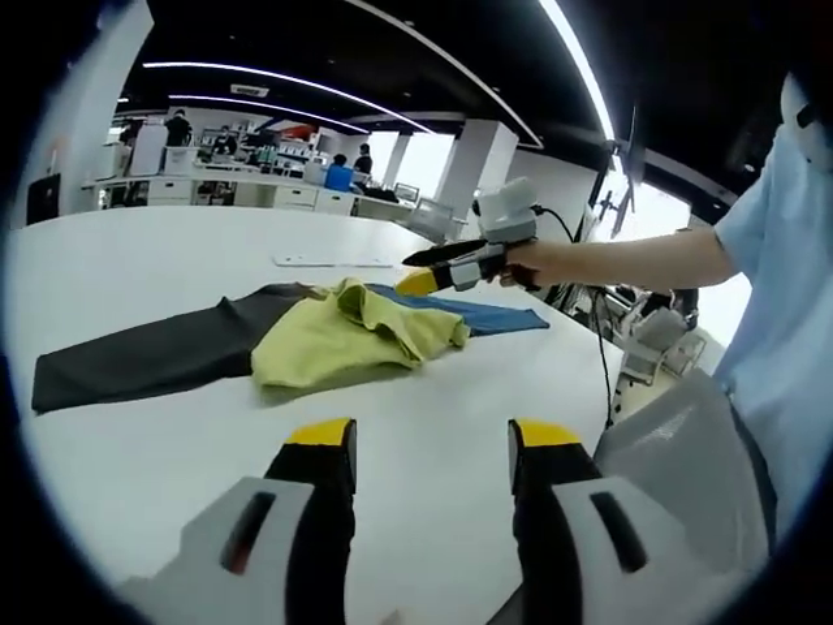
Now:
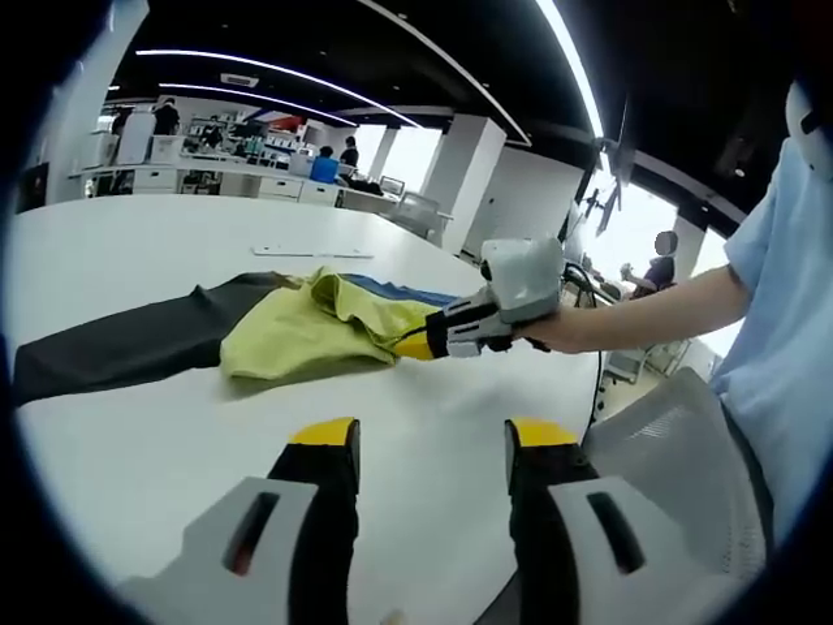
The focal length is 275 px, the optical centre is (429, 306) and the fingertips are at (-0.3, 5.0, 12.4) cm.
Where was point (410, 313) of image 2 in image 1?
[435, 321]
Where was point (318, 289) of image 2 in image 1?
[344, 299]
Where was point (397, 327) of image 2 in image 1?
[422, 335]
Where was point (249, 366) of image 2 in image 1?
[281, 375]
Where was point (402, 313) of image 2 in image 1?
[427, 321]
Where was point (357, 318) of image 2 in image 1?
[385, 327]
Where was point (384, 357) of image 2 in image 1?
[410, 364]
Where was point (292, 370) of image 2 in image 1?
[322, 378]
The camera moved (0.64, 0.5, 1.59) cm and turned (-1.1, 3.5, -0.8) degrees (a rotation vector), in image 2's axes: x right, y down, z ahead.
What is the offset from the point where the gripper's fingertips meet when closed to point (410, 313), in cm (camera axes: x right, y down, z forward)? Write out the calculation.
Same point in image 1: (435, 321)
Lens distortion: small
Without the rotation = (435, 321) rotated by (1.1, -3.5, 0.8) degrees = (418, 316)
Parallax in x = 418 - 410 = 8 px, too small to triangulate
Depth: about 36.9 cm
Right of the camera = (x - centre x) * depth / focal length = (410 - 429) * 36.9 / 275 = -2.5 cm
Down from the camera = (y - centre y) * depth / focal length = (313 - 306) * 36.9 / 275 = 0.9 cm
Offset = (right, down, depth) - fingertips = (-2.5, 0.9, 36.9) - (-0.3, 5.0, 12.4) = (-2.2, -4.1, 24.5) cm
Between the fingers? no
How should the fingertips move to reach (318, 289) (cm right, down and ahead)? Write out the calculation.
Same point in image 1: (344, 299)
Lens distortion: small
Without the rotation = (344, 299) rotated by (1.1, -3.5, 0.8) degrees = (325, 292)
Parallax in x = 325 - 318 = 7 px, too small to triangulate
Depth: about 33.6 cm
Right of the camera: about -14.4 cm
Down from the camera: about -2.2 cm
Offset = (right, down, depth) - fingertips = (-14.4, -2.2, 33.6) - (-0.3, 5.0, 12.4) = (-14.1, -7.2, 21.2) cm
Between the fingers? no
